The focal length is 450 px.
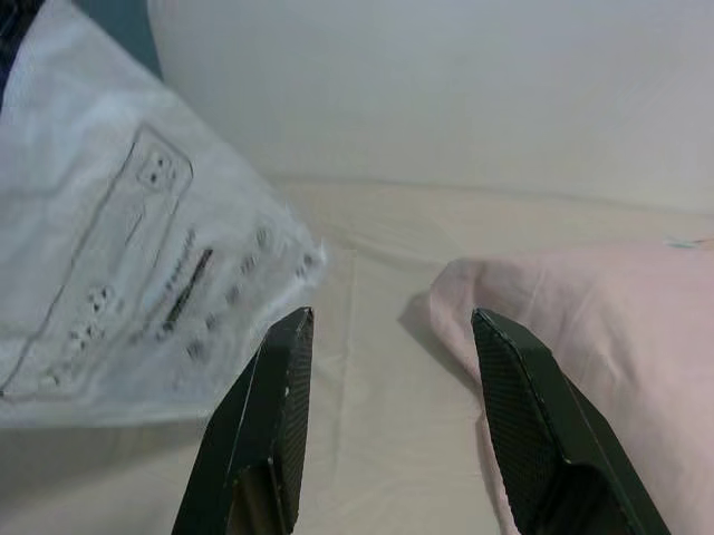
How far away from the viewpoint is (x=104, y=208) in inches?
9.01

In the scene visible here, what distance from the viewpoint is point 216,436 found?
0.239 ft

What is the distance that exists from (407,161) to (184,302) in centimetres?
67.4

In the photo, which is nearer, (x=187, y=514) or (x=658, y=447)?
(x=187, y=514)

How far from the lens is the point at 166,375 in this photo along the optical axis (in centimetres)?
31.3

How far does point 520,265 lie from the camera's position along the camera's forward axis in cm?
49.7

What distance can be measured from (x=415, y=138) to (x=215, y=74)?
391mm

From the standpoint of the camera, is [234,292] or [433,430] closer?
[234,292]

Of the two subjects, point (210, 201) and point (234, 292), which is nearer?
point (210, 201)

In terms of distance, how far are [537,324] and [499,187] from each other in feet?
1.692

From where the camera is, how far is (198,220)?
11.19 inches

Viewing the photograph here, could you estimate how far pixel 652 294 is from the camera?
16.74 inches

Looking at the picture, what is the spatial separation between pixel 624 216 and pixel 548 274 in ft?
1.613

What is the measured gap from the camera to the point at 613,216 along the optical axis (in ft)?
2.782

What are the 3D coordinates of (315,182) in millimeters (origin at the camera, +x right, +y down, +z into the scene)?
(-89, -172, 942)

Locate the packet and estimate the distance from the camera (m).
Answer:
(124, 290), 0.260 m

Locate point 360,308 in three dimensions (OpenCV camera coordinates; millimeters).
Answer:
(4, 61, 648)

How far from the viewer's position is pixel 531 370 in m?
0.083
